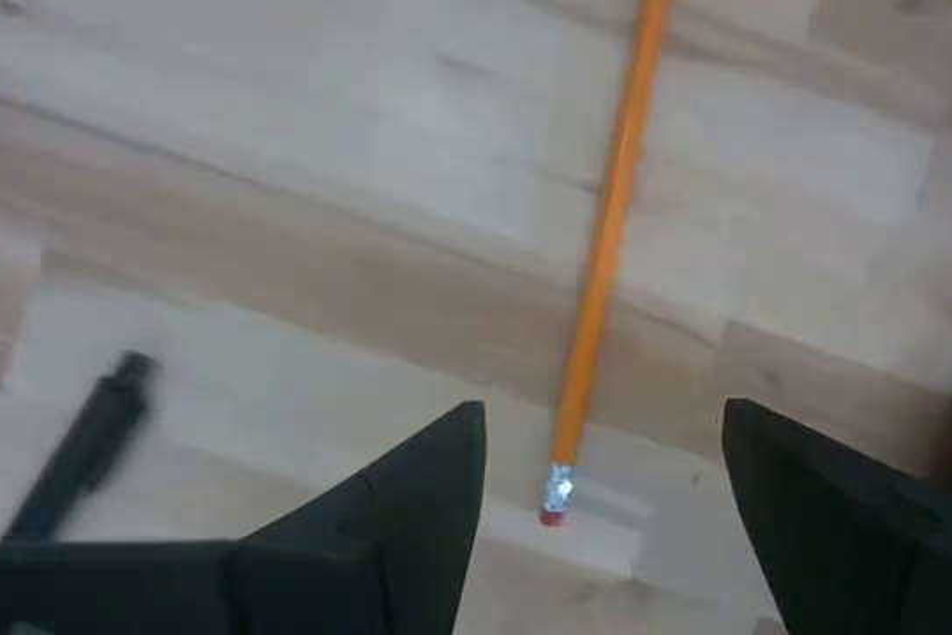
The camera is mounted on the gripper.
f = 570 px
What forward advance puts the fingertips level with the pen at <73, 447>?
around 1.5 inches
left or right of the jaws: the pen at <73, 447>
left
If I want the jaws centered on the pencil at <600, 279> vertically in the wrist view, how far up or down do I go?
0.3 inches up
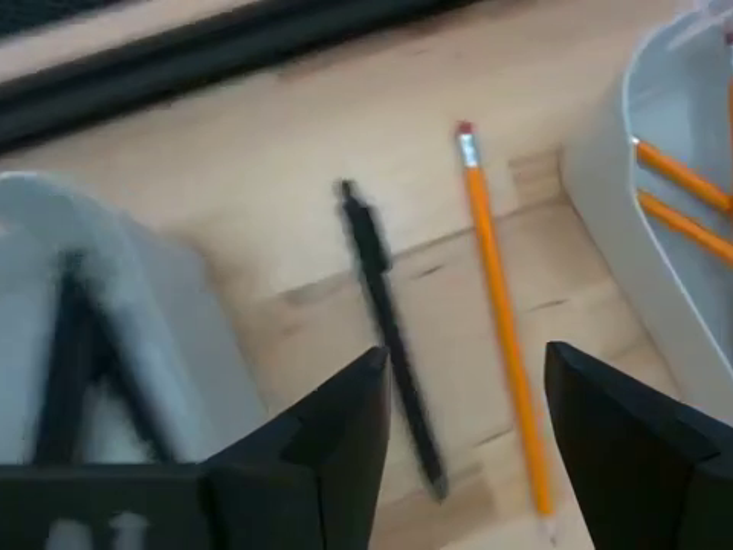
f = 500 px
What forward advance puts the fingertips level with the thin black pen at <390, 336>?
around 3.8 inches
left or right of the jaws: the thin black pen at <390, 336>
left
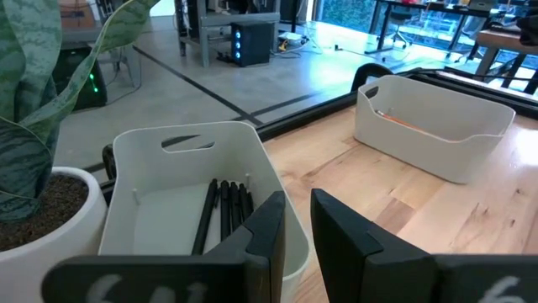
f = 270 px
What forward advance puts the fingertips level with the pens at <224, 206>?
around 6.4 inches
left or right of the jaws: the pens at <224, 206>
left
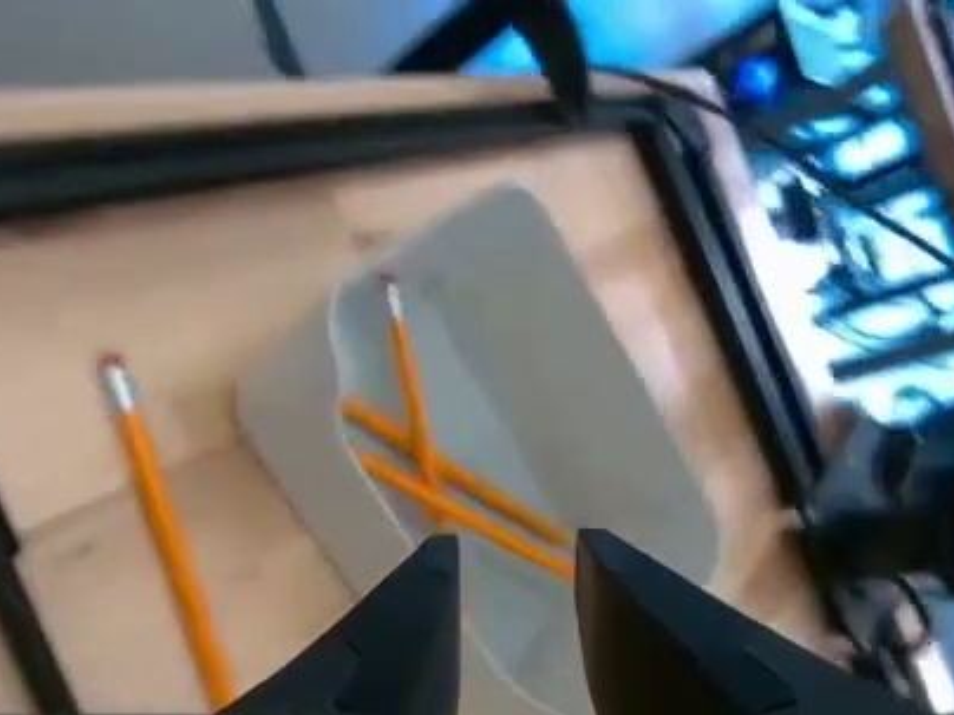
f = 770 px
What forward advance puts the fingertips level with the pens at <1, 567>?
around 3.8 inches
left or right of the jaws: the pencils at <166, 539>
left
